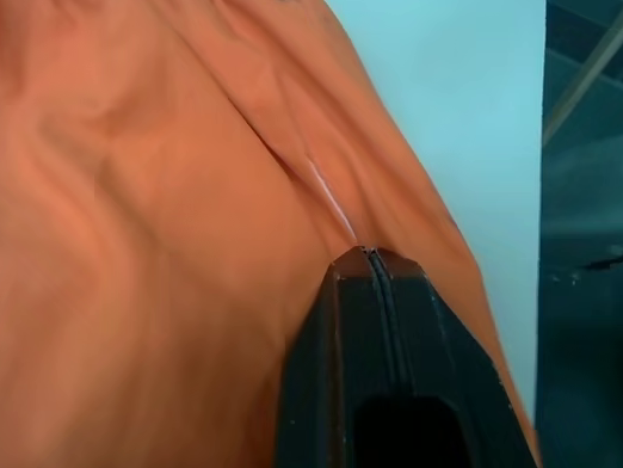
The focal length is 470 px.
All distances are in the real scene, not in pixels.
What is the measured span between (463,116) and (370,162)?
0.049 meters

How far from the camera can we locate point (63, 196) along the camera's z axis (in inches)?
3.64

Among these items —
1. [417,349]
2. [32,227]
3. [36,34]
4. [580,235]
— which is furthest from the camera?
[580,235]

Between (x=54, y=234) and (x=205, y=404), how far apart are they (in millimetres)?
43

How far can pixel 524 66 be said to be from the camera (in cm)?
15.6

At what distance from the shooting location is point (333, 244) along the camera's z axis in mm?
99

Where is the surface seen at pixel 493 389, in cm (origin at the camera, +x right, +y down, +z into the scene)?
(2.4, 2.1, 6.2)

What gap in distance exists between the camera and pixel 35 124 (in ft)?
0.326

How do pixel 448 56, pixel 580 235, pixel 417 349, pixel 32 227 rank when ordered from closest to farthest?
pixel 417 349
pixel 32 227
pixel 448 56
pixel 580 235

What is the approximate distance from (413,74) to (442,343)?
103mm

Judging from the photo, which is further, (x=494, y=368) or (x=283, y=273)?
(x=283, y=273)

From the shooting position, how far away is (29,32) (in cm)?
11.1

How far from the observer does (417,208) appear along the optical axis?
0.102 metres

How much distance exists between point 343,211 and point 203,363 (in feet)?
0.139

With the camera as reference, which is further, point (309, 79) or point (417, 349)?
point (309, 79)

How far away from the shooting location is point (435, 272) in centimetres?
9.6

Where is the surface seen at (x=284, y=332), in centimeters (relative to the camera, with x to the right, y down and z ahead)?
(-0.5, 1.8, 8.5)

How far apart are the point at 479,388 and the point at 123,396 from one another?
5.5 centimetres

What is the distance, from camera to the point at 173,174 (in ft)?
0.331

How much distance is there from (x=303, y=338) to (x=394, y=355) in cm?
1.6

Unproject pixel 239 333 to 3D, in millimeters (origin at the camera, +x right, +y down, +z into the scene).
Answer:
(-13, 18, 84)

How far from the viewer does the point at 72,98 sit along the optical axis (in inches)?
4.08

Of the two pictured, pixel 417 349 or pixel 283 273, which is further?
pixel 283 273
